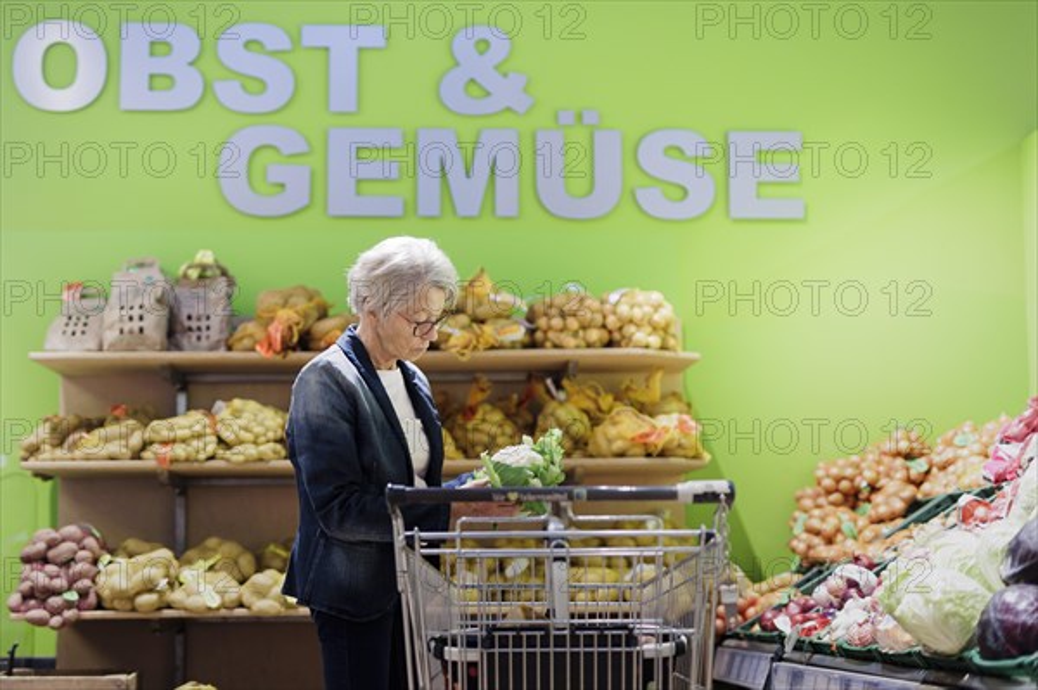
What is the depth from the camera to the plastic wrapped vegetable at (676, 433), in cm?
632.0
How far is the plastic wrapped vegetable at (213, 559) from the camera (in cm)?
628.9
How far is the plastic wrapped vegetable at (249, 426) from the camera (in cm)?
624.2
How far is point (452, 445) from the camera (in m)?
6.270
